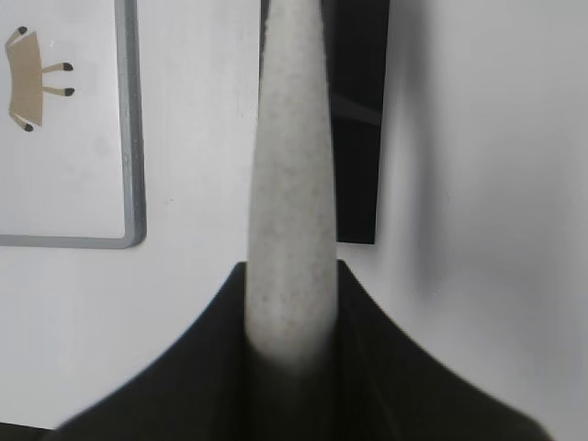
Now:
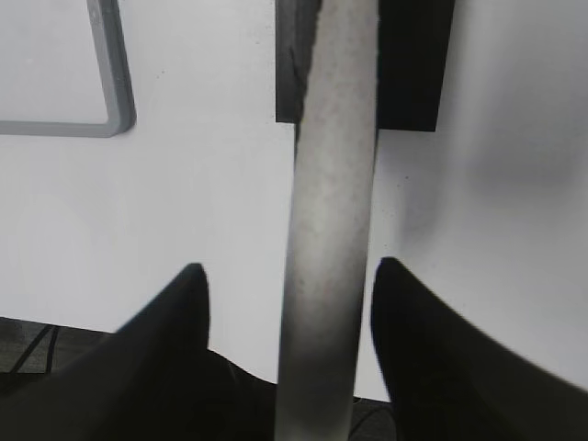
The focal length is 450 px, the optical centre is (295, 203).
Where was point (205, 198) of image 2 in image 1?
[195, 299]
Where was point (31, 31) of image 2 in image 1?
[75, 170]
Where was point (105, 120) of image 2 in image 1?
[122, 235]
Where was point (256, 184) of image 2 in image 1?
hidden
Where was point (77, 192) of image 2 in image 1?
[88, 296]
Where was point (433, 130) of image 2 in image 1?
[372, 243]
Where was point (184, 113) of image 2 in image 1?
[184, 230]
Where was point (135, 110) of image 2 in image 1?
[146, 228]
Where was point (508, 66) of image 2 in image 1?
[420, 197]
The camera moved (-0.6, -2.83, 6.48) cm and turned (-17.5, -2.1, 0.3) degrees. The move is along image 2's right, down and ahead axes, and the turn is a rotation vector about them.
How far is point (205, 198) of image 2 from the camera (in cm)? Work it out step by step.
Match in image 1: (195, 299)
Lens distortion: small
With the camera's turn undone = (195, 299) rotated by (17.5, 2.1, -0.3) degrees = (214, 160)
Parallax in y = 160 - 198 = -38 px
Pixels from centre = 160 - 203 = -43 px
Depth = (focal length × move down - pixels from centre × move ahead) / parallax = (450 × (-2.83) - (-43) × 6.48) / (-38) = (-1273.5 - (-278.64)) / (-38) = -994.86 / (-38) = 26.2 cm
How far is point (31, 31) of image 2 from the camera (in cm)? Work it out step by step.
Match in image 1: (75, 170)
Lens distortion: small
With the camera's turn undone = (75, 170) rotated by (17.5, 2.1, -0.3) degrees = (80, 27)
Parallax in x = 80 - 31 = 49 px
Pixels from centre = 80 - 295 = -215 px
Depth = (focal length × move right - pixels from centre × move ahead) / parallax = (450 × (-0.6) - (-215) × 6.48) / 49 = (-270 - (-1393.2)) / 49 = 1123.2 / 49 = 22.9 cm
